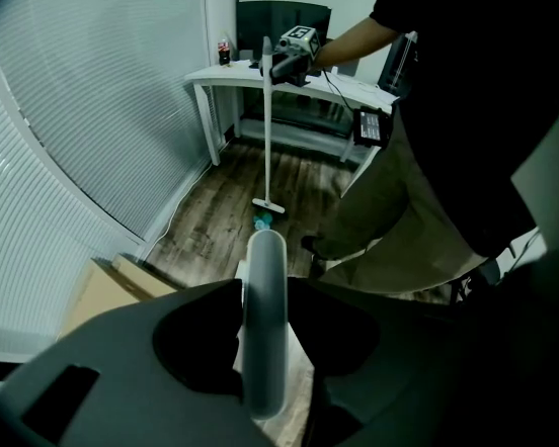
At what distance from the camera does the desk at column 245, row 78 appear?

approximately 55.2 centimeters

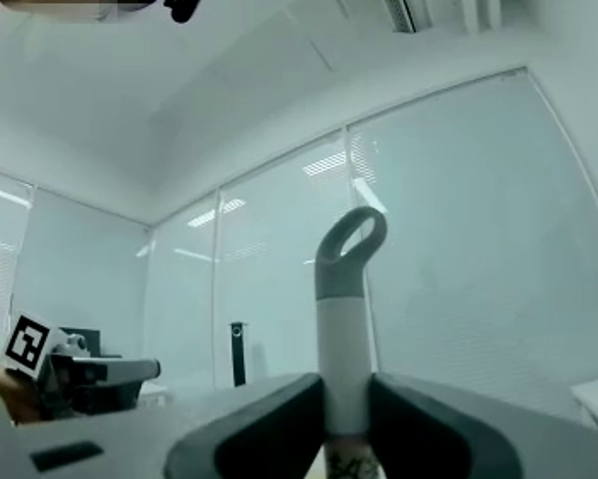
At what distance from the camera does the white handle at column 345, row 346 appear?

approximately 9.5 centimeters

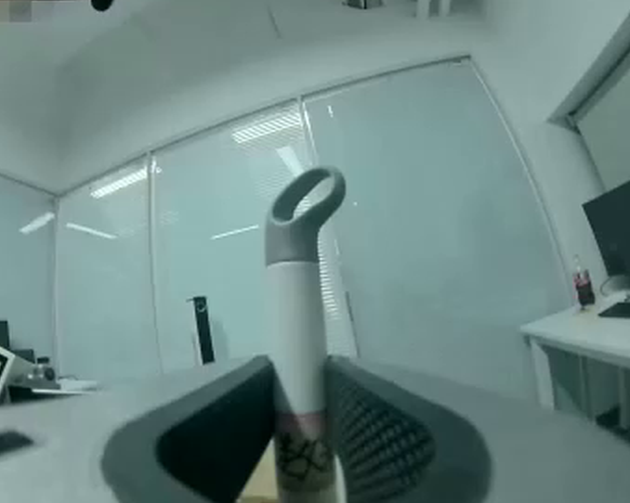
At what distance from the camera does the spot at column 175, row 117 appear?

approximately 170.8 centimeters

